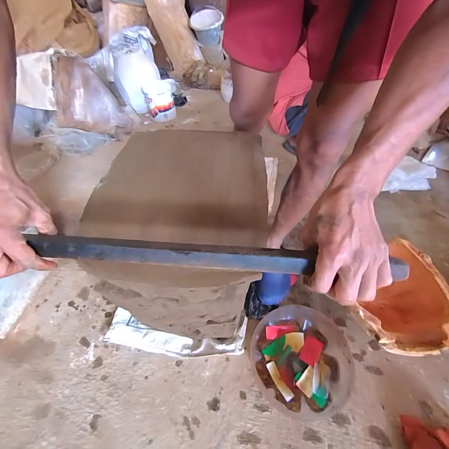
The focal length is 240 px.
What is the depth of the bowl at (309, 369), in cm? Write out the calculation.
Opposite edges: (303, 305), (303, 420)
Real size ≈ 30.4 cm
Apparent size = 420 - 305 = 115 px
Depth = focal length · real size / apparent size = 240 · 30.4 / 115 = 63.4 cm
